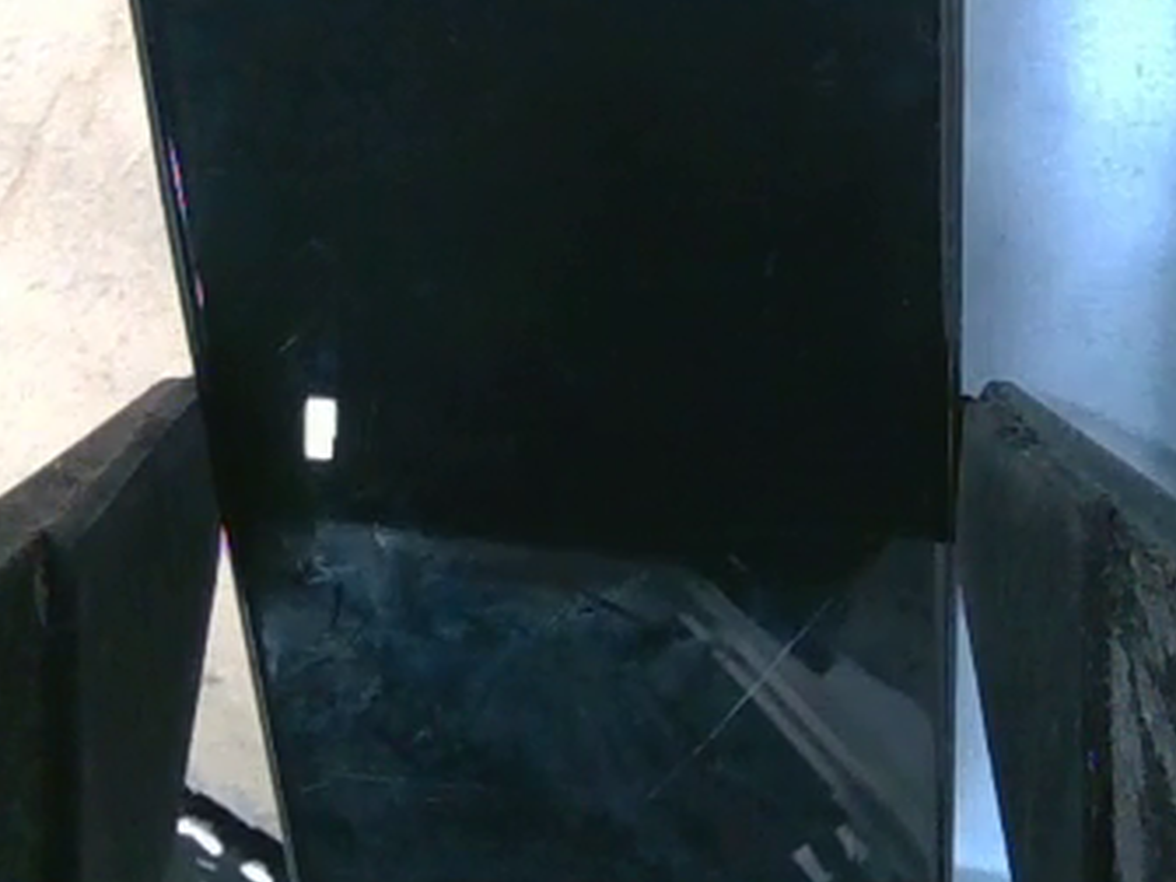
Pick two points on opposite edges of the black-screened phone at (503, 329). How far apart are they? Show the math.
Physical size: about 6.9 cm
Edge pixels: (193, 350), (955, 300)
Size in the image = sqrt((955 - 193)^2 + (350 - 300)^2) = 764 px
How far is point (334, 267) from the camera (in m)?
0.14
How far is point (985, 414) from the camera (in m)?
0.14
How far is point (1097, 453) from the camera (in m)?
0.12
